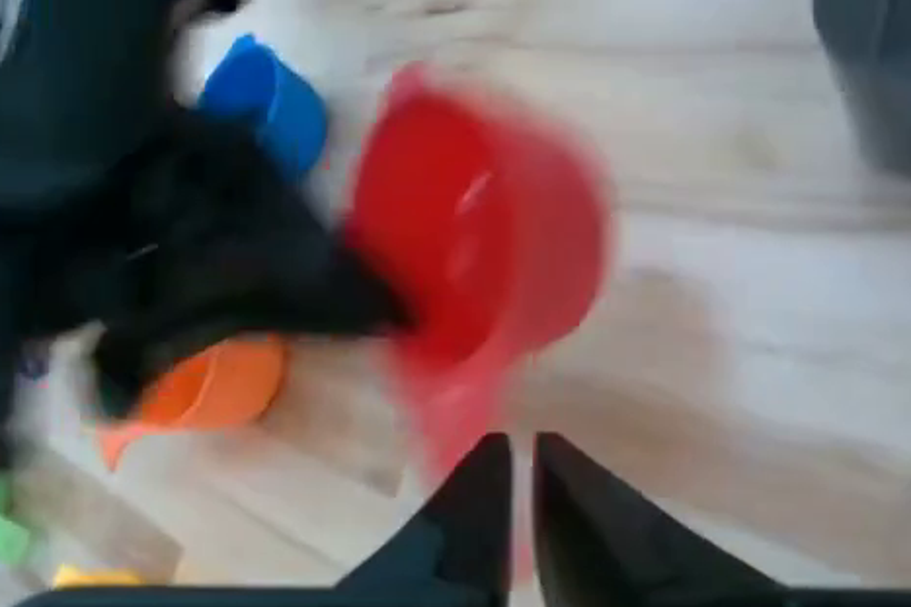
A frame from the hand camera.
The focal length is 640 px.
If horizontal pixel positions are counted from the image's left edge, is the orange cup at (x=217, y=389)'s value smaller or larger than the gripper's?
smaller

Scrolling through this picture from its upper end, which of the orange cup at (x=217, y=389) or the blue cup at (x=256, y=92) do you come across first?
the blue cup

